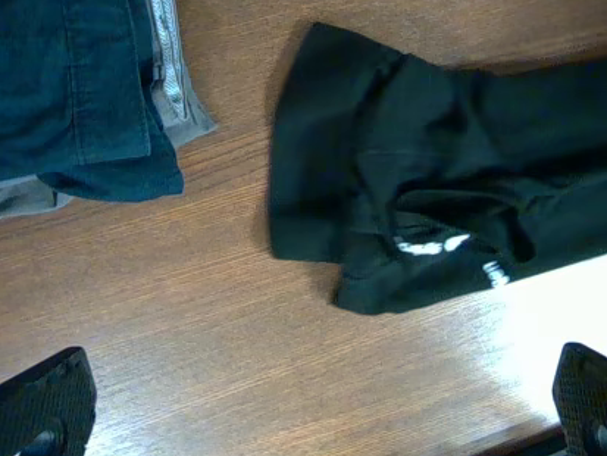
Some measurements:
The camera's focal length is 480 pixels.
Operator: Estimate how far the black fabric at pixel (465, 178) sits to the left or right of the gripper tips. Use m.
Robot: right: 0.113
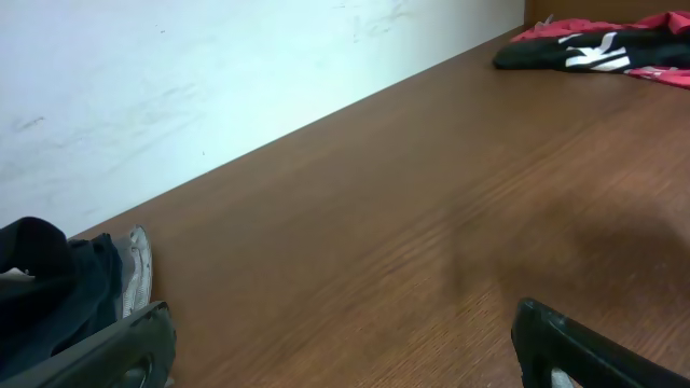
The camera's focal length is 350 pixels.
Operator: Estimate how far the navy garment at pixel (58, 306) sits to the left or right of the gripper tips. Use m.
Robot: left: 0.249
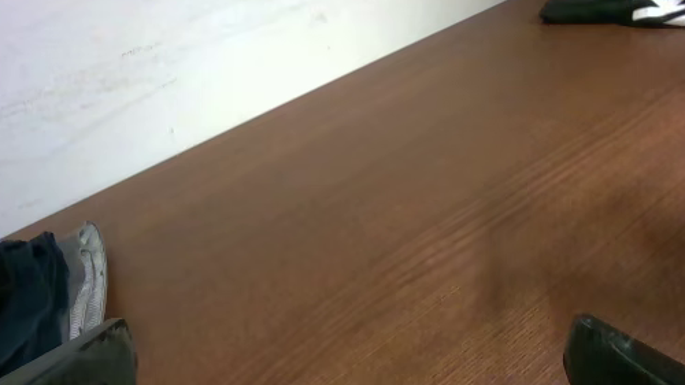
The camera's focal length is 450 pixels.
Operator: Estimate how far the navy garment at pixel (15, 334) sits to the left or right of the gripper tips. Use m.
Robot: left: 0.220
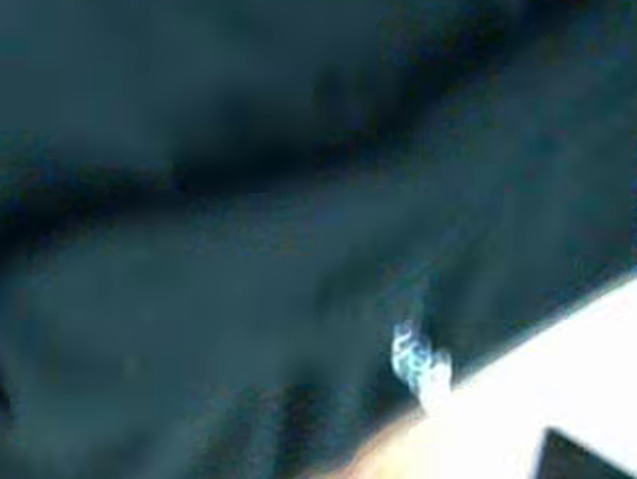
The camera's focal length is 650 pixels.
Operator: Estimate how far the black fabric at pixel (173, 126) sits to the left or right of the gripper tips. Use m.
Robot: left: 0.027
